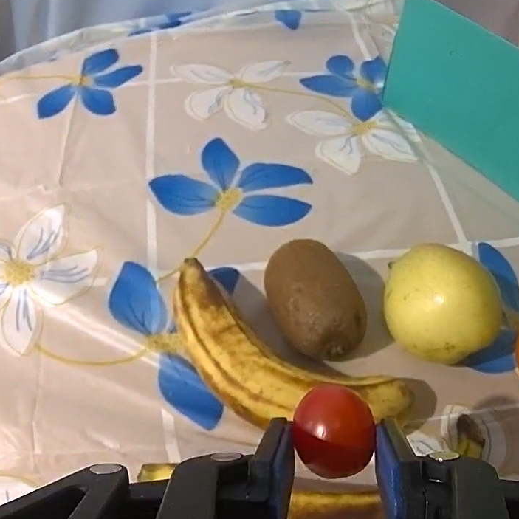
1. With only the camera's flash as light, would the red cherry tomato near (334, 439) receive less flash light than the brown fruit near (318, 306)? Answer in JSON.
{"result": "no"}
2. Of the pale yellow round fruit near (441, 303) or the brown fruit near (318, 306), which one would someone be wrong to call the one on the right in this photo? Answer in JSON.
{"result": "the brown fruit"}
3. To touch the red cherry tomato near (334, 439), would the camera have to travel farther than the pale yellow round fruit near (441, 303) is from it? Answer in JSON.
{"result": "no"}
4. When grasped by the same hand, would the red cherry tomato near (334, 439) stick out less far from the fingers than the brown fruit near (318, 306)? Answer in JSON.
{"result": "yes"}
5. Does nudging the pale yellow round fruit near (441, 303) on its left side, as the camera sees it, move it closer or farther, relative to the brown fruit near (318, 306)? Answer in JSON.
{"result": "farther"}
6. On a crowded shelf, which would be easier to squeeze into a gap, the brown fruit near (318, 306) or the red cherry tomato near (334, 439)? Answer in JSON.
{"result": "the red cherry tomato"}
